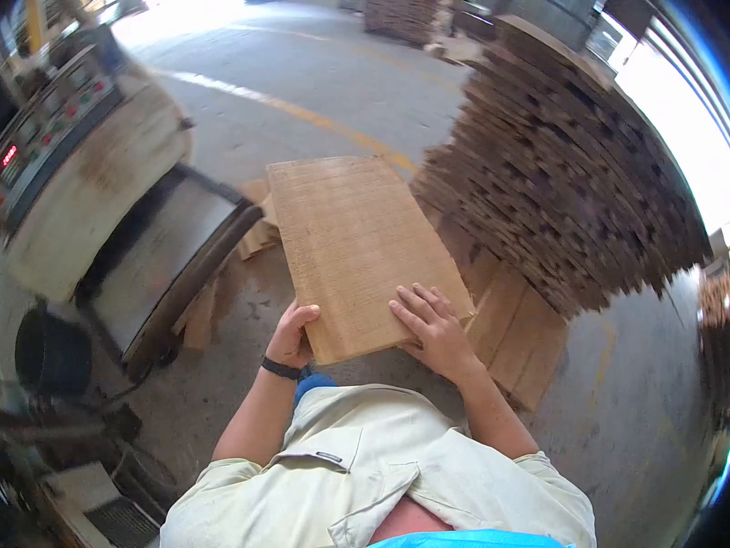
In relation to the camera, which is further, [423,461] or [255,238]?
[255,238]

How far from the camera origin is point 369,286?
476 millimetres

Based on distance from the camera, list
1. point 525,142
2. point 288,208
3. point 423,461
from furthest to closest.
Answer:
point 525,142
point 288,208
point 423,461

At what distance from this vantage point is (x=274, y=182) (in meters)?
0.573

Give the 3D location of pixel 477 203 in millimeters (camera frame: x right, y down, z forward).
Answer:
(479, -298, 1099)

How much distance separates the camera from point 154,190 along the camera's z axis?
2.644 feet

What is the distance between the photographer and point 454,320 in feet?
1.477

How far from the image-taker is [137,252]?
76.8cm

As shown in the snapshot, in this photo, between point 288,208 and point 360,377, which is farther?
point 360,377

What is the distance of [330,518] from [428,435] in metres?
0.211

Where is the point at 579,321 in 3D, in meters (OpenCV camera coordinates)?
(1.711, 0.340, 1.726)

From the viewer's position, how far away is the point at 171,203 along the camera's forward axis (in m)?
0.813

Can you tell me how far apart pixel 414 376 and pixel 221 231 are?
1.230 m

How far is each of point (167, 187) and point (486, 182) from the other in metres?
1.217

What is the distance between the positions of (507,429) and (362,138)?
190.9 cm

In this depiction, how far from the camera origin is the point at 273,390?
0.397 metres

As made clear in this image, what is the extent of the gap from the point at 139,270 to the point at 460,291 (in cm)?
99.6

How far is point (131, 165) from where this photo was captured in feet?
1.850

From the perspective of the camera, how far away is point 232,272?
1563 millimetres

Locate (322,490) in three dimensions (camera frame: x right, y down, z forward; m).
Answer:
(-0.035, 0.201, 0.203)

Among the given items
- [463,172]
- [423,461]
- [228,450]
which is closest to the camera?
[423,461]

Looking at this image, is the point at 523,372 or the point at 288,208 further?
the point at 523,372

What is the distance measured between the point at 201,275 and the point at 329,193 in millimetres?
490
